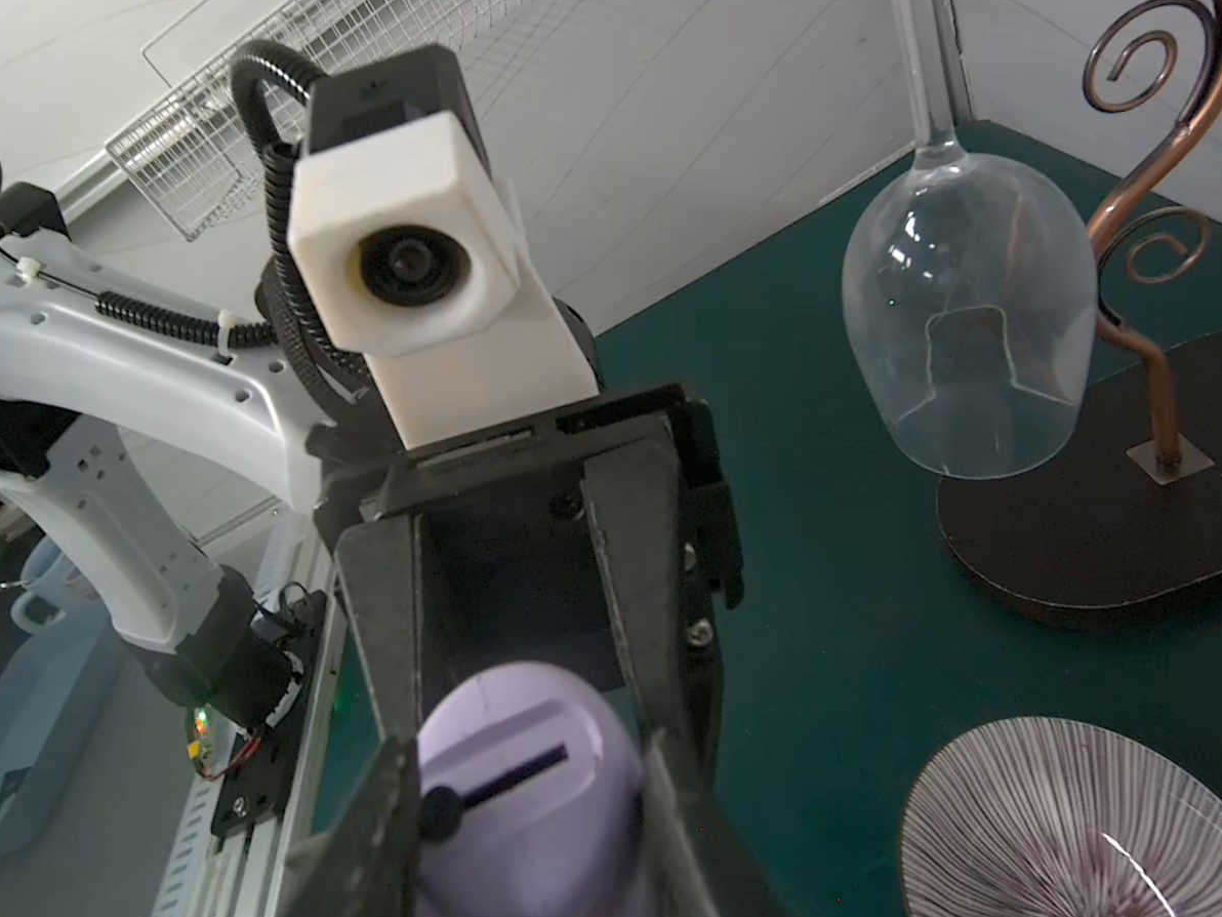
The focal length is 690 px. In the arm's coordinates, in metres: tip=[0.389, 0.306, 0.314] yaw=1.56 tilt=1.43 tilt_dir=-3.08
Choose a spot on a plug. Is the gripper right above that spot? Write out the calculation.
Plug: pixel (520, 725)
Where the gripper would land: (524, 779)
Error right in the image: about 0.000 m
Error up in the image: about 0.006 m
Image right, in the arm's axes = (cos(yaw), sin(yaw)) = (cos(1.56), sin(1.56)) = (0.011, 1.000)
Image up, in the arm's axes = (-sin(yaw), cos(yaw)) = (-1.000, 0.011)
Move = error right * image right + error up * image up = 0.000 * (0.011, 1.000) + 0.006 * (-1.000, 0.011) = (-0.006, 0.000) m
Target = tip + move = (0.389, 0.306) + (-0.006, 0.000) = (0.383, 0.306) m
Length of the move = sqrt((-0.006)^2 + 0.000^2) = 0.006 m
Lined up (within 0.02 m)? 0.006 < 0.02, so yes
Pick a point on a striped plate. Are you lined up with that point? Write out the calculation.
Striped plate: pixel (1092, 879)
Where the gripper would land: (524, 779)
Error right in the image: about 0.102 m
Error up in the image: about 0.067 m, after correcting for the viewing angle (in raw pixels, the point is below the landing spot)
Image right, in the arm's axes = (cos(yaw), sin(yaw)) = (cos(1.56), sin(1.56)) = (0.011, 1.000)
Image up, in the arm's axes = (-sin(yaw), cos(yaw)) = (-1.000, 0.011)
Move = error right * image right + error up * image up = 0.102 * (0.011, 1.000) + 0.067 * (-1.000, 0.011) = (-0.066, 0.103) m
Target = tip + move = (0.389, 0.306) + (-0.066, 0.103) = (0.323, 0.409) m
Length of the move = sqrt((-0.066)^2 + 0.103^2) = 0.122 m
Lined up (within 0.02 m)? 0.122 >= 0.02, so no
